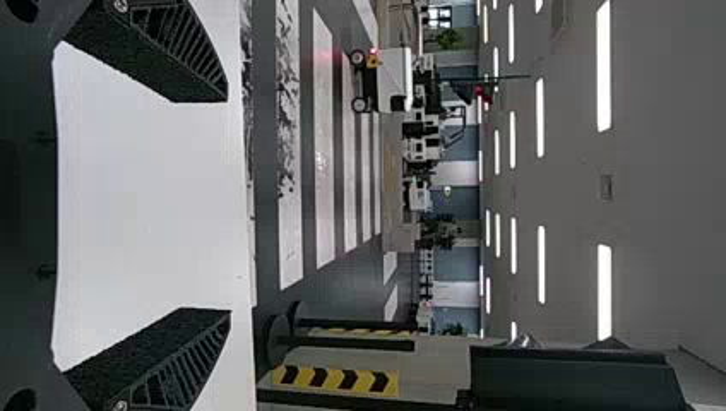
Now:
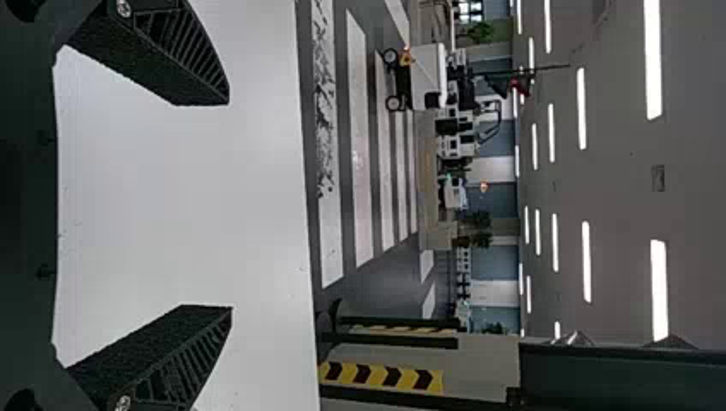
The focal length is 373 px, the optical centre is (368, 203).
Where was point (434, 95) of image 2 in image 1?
[399, 98]
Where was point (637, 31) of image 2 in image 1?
[591, 47]
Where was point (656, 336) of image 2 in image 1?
[601, 336]
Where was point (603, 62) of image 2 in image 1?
[561, 74]
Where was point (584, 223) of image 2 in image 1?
[540, 227]
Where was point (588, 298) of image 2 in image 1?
[542, 300]
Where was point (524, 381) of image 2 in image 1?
[475, 383]
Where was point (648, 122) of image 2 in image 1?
[598, 134]
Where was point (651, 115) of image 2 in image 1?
[601, 128]
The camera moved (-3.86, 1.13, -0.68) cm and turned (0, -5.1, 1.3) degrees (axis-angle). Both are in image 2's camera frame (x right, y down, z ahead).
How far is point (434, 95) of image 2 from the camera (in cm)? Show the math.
In image 1: (399, 98)
Lens distortion: small
With the camera's turn undone = (399, 98) rotated by (0, 5.1, -1.3) degrees = (430, 96)
Shift in x = 430 - 434 = -4 px, too small to triangulate
Depth ~ 432.0 cm
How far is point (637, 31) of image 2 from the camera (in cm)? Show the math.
In image 1: (591, 47)
Lens distortion: small
With the camera's turn undone = (591, 47) rotated by (0, 5.1, -1.3) degrees = (635, 32)
Shift in x = 635 - 637 = -2 px, too small to triangulate
Depth ~ 383.2 cm
